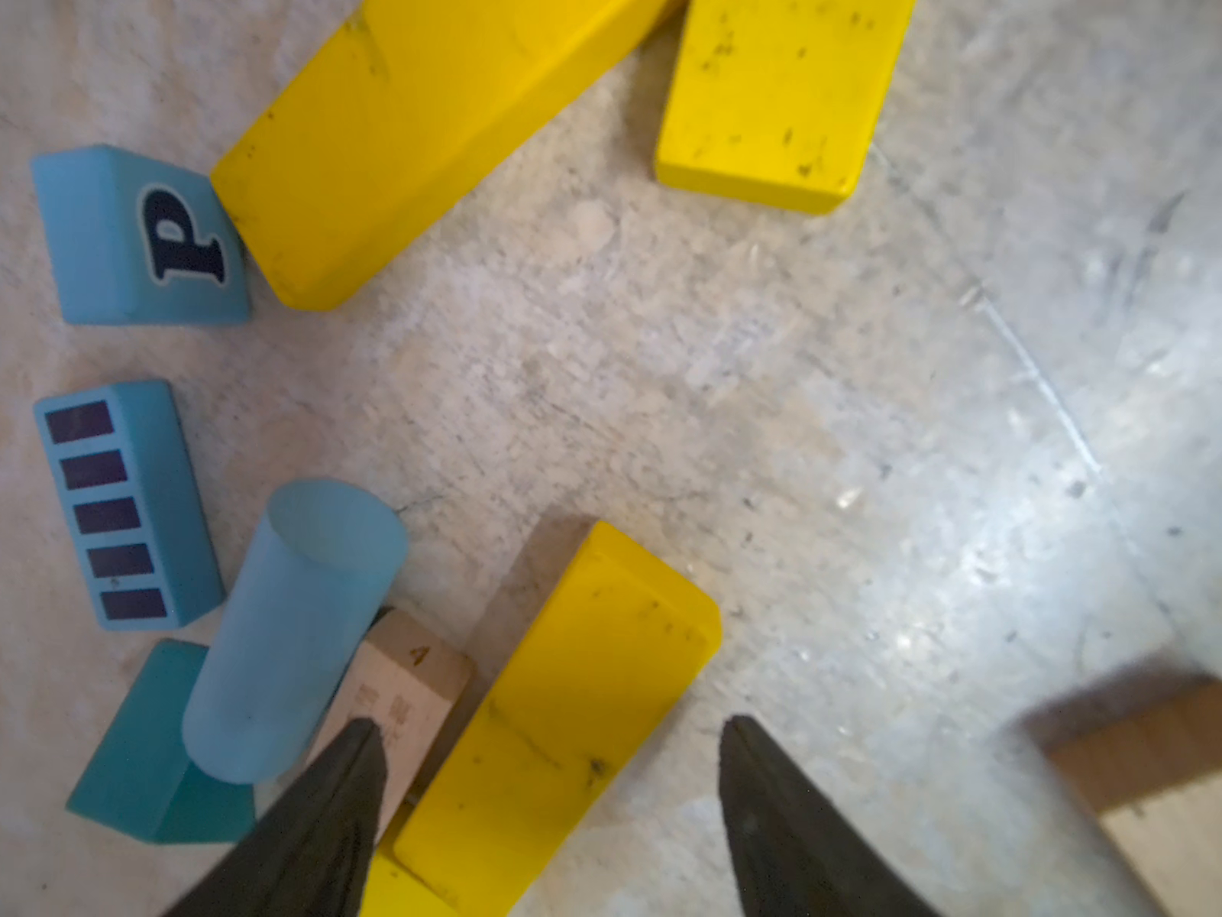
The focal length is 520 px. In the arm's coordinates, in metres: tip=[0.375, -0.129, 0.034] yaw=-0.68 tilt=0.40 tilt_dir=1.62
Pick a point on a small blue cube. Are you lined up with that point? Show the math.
Small blue cube: pixel (139, 231)
Where the gripper would land: (558, 715)
Gap right in the image ≈ -0.077 m
Gap up in the image ≈ 0.088 m
Image right, in the arm's axes = (cos(yaw), sin(yaw)) = (cos(-0.68), sin(-0.68)) = (0.778, -0.629)
Image up, in the arm's axes = (-sin(yaw), cos(yaw)) = (0.629, 0.778)
Move = gap right * image right + gap up * image up = -0.077 * (0.778, -0.629) + 0.088 * (0.629, 0.778) = (-0.005, 0.117) m
Target = tip + move = (0.375, -0.129) + (-0.005, 0.117) = (0.370, -0.012) m
Length of the move = sqrt((-0.005)^2 + 0.117^2) = 0.117 m
Lined up (within 0.02 m)? 0.117 >= 0.02, so no
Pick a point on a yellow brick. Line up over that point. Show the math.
Yellow brick: pixel (780, 81)
Where the gripper would land: (558, 715)
Gap right in the image ≈ 0.034 m
Gap up in the image ≈ 0.103 m
Image right, in the arm's axes = (cos(yaw), sin(yaw)) = (cos(-0.68), sin(-0.68)) = (0.778, -0.629)
Image up, in the arm's axes = (-sin(yaw), cos(yaw)) = (0.629, 0.778)
Move = gap right * image right + gap up * image up = 0.034 * (0.778, -0.629) + 0.103 * (0.629, 0.778) = (0.091, 0.059) m
Target = tip + move = (0.375, -0.129) + (0.091, 0.059) = (0.466, -0.070) m
Length of the move = sqrt(0.091^2 + 0.059^2) = 0.108 m
Lined up to begin with (within 0.02 m)? 0.108 >= 0.02, so no
